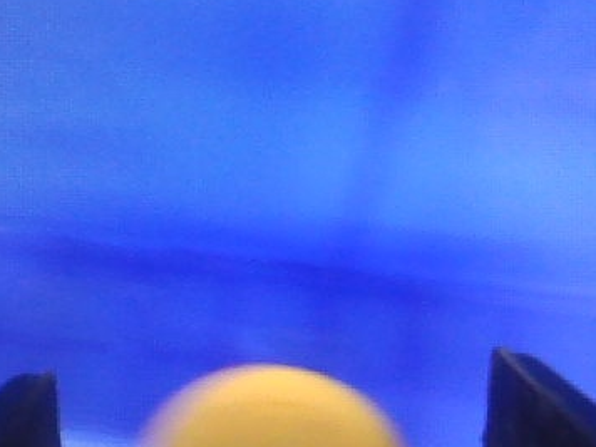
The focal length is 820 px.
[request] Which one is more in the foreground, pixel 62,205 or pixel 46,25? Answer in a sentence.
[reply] Out of pixel 62,205 and pixel 46,25, closest to the camera is pixel 46,25.
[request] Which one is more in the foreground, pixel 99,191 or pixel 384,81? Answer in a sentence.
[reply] Out of pixel 99,191 and pixel 384,81, closest to the camera is pixel 384,81.
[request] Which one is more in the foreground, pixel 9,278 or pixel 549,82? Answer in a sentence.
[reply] Out of pixel 9,278 and pixel 549,82, closest to the camera is pixel 549,82.
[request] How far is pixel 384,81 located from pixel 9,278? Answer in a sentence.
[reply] The estimated distance from pixel 9,278 to pixel 384,81 is 12.5 centimeters.
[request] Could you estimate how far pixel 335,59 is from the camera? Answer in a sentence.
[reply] In camera coordinates, pixel 335,59 has a depth of 10.2 centimeters.
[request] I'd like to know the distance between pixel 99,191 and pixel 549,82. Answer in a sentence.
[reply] In the real scene, pixel 99,191 and pixel 549,82 are separated by 8.9 centimeters, point to point.
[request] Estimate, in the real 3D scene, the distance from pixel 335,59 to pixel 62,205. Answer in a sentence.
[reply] The distance from pixel 335,59 to pixel 62,205 is 8.7 centimeters.
